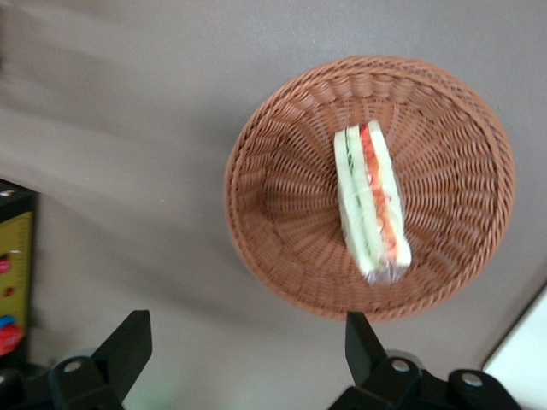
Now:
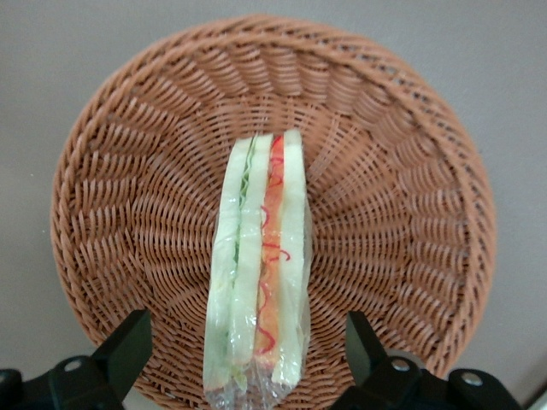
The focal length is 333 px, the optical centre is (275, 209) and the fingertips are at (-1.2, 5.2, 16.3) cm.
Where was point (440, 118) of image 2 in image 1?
[470, 99]
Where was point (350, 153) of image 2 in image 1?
[409, 127]
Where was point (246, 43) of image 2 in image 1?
[342, 75]
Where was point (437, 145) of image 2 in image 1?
[470, 116]
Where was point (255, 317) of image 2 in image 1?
[380, 234]
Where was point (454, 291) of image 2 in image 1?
[491, 204]
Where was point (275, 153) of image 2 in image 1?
[363, 137]
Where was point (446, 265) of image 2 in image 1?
[483, 189]
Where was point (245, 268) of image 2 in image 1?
[367, 209]
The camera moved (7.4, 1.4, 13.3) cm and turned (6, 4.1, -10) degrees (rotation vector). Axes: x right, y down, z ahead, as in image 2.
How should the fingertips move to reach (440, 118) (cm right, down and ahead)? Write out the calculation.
Match in image 1: (470, 99)
Lens distortion: small
Corrected for the turn = (470, 99) rotated by (-6, -4.1, 10) degrees = (447, 171)
Disparity in y = 171 - 118 = 53 px
Pixels from centre = 171 - 209 = -38 px
Depth = (focal length * move down - pixels from centre * move ahead) / disparity = (333 * 1.4 - (-38) * 13.3) / 53 = (466.2 - (-505.4)) / 53 = 971.6 / 53 = 18.3 cm
Right of the camera = (x - centre x) * depth / focal length = (440 - 275) * 18.3 / 333 = 9.1 cm
Down from the camera = (y - centre y) * depth / focal length = (118 - 209) * 18.3 / 333 = -5.0 cm
Offset = (right, down, depth) - fingertips = (9.1, -5.0, 18.3) - (-1.2, 5.2, 16.3) = (10.3, -10.2, 2.0) cm
Would the fingertips close on that exact spot? no
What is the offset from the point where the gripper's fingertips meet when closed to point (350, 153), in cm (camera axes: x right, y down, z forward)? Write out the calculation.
Match in image 1: (409, 127)
Lens distortion: small
Corrected for the turn = (409, 127) rotated by (-6, -4.1, 10) degrees = (389, 186)
Disparity in x = 389 - 350 = 39 px
Pixels from centre = 389 - 275 = 114 px
Depth = (focal length * move right - pixels from centre * move ahead) / disparity = (333 * 7.4 - 114 * 13.3) / 39 = (2464.2 - 1516.2) / 39 = 948 / 39 = 24.3 cm
Right of the camera = (x - centre x) * depth / focal length = (350 - 275) * 24.3 / 333 = 5.5 cm
Down from the camera = (y - centre y) * depth / focal length = (153 - 209) * 24.3 / 333 = -4.1 cm
Offset = (right, down, depth) - fingertips = (5.5, -4.1, 24.3) - (-1.2, 5.2, 16.3) = (6.7, -9.3, 8.0) cm
Would the fingertips close on that exact spot? no
